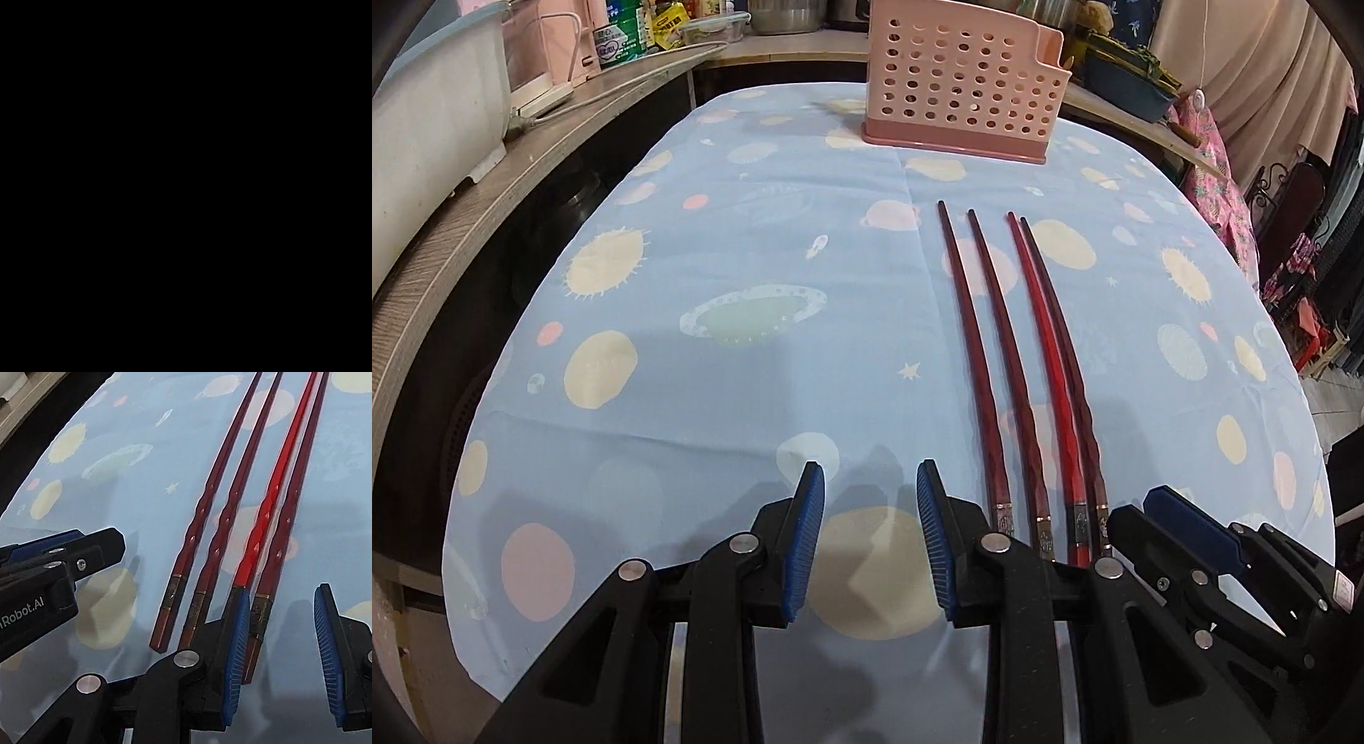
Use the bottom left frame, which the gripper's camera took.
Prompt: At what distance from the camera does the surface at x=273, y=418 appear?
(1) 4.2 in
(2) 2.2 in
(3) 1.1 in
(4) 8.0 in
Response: 4

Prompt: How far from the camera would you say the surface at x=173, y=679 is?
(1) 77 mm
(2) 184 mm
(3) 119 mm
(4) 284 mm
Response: 1

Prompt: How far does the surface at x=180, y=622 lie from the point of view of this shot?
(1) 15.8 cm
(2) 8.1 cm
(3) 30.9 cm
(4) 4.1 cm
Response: 1

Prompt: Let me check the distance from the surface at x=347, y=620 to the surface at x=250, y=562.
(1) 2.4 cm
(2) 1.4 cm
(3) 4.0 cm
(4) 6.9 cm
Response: 4

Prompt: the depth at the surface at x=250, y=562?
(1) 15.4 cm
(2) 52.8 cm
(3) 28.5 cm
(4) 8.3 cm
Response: 1

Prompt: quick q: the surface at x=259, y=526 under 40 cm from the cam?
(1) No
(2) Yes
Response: 2

